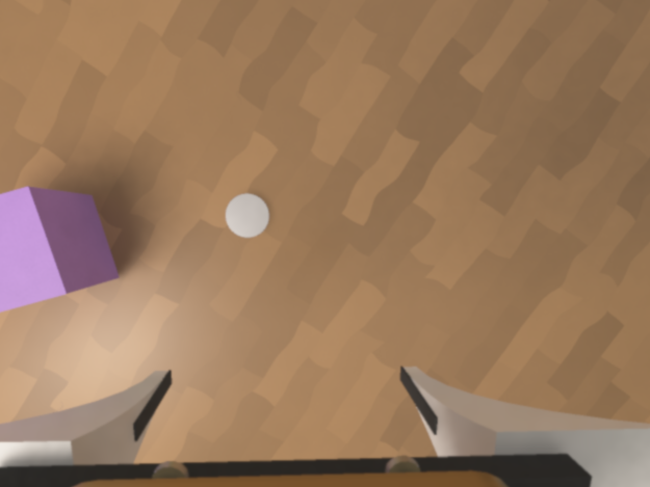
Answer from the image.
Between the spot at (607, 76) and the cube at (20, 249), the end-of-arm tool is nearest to the cube at (20, 249).
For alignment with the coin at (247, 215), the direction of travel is left.
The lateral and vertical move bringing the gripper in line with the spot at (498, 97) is 118 mm to the right and 105 mm up.
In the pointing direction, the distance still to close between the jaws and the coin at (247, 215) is 113 mm.
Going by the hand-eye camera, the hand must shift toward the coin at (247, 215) up.
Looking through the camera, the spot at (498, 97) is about 203 mm away.
